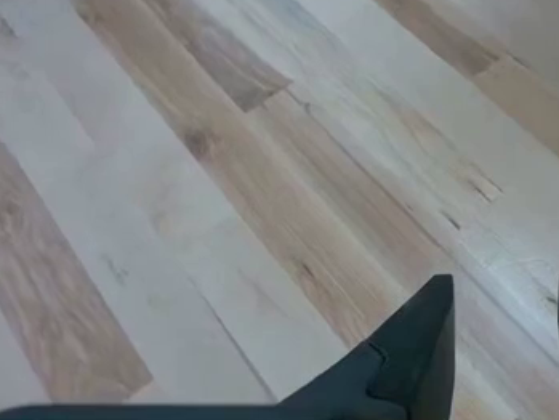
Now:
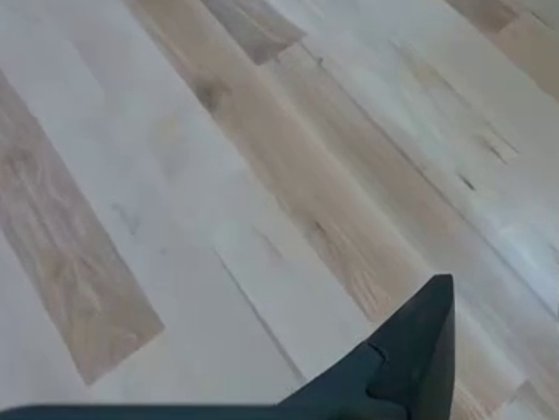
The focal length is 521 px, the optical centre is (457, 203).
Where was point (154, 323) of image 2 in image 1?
[143, 373]
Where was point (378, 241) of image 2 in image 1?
[367, 282]
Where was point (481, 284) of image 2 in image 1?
[469, 322]
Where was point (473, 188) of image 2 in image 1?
[458, 227]
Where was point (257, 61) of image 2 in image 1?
[244, 109]
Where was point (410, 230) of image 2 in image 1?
[398, 270]
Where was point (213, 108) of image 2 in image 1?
[202, 156]
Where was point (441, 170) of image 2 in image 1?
[427, 210]
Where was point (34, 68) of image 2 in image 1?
[23, 121]
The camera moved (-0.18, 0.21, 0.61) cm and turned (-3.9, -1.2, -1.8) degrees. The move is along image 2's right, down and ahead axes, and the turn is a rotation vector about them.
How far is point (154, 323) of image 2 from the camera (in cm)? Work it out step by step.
Same point in image 1: (143, 373)
Lens distortion: small
Corrected for the turn = (143, 373) rotated by (3.9, 1.2, 1.8) degrees = (159, 323)
Disparity in x = 159 - 154 = 5 px, too small to triangulate
Estimated depth: about 28.2 cm
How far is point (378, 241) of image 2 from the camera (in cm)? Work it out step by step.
Same point in image 1: (367, 282)
Lens distortion: small
Corrected for the turn = (367, 282) rotated by (3.9, 1.2, 1.8) degrees = (377, 243)
Disparity in y = 243 - 241 = 2 px, too small to triangulate
Estimated depth: about 29.9 cm
